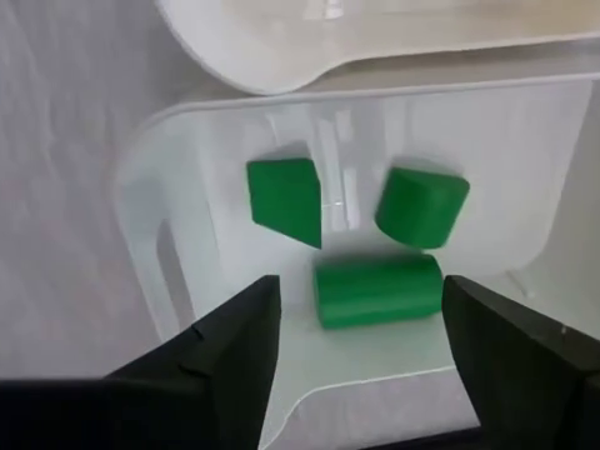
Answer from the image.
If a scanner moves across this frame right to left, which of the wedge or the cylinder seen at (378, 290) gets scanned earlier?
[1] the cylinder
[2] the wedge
[1] the cylinder
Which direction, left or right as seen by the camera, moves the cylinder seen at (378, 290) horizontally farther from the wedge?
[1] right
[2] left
[1] right
